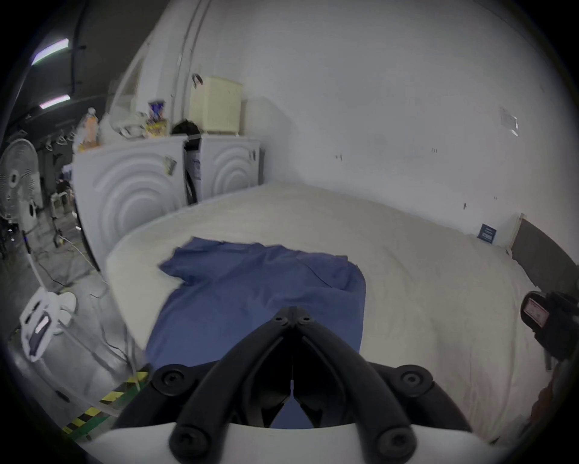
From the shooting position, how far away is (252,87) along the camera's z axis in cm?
117.1

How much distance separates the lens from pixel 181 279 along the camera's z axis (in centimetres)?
31.6

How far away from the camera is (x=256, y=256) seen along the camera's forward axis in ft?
1.33

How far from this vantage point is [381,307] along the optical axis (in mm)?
298

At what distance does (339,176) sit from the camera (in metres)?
1.16

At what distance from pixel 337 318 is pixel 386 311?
0.12 m

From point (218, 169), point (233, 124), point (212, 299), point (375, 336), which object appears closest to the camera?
point (375, 336)

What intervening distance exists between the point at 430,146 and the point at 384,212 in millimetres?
590

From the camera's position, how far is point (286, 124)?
1190 mm

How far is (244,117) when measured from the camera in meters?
1.33

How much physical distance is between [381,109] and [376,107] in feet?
0.12

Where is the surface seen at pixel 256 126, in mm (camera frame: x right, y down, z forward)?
(-290, -929, 1313)

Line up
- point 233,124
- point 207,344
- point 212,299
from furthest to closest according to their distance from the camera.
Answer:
point 233,124 → point 212,299 → point 207,344

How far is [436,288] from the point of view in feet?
1.10

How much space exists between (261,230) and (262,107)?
127.5 centimetres

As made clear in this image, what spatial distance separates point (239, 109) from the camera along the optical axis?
45.86 inches

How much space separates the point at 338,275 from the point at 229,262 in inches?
9.76

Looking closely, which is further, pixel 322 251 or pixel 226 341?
pixel 322 251

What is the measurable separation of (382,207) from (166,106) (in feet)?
6.59

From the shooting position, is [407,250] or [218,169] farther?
[218,169]

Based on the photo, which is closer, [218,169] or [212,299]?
[212,299]

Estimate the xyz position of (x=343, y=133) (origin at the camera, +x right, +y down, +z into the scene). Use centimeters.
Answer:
(36.9, -68.8, 102.9)

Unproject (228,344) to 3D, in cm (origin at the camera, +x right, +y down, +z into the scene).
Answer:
(-9.5, 17.2, 21.8)
